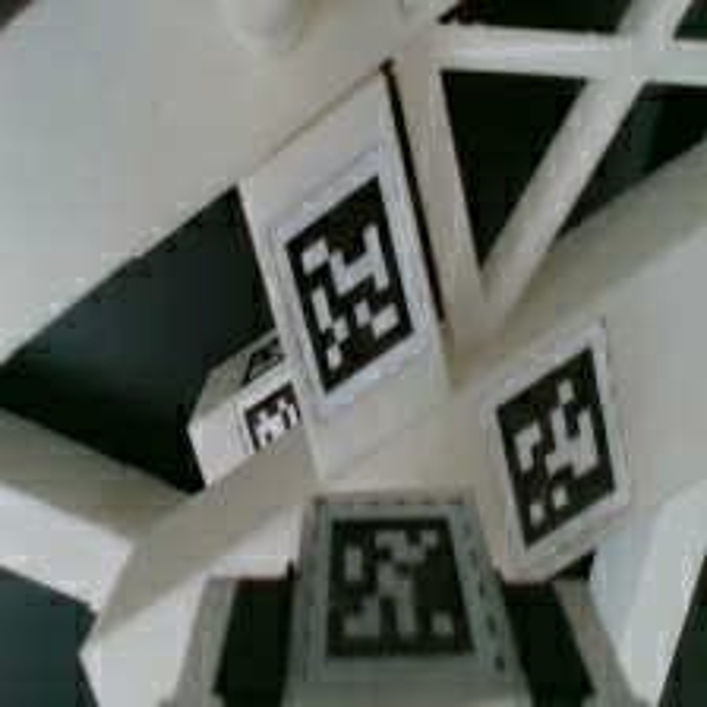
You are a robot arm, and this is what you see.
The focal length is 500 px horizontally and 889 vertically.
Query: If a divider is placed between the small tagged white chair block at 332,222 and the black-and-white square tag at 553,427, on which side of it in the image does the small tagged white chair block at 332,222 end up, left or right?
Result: left
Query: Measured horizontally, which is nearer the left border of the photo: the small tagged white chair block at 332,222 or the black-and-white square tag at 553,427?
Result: the small tagged white chair block
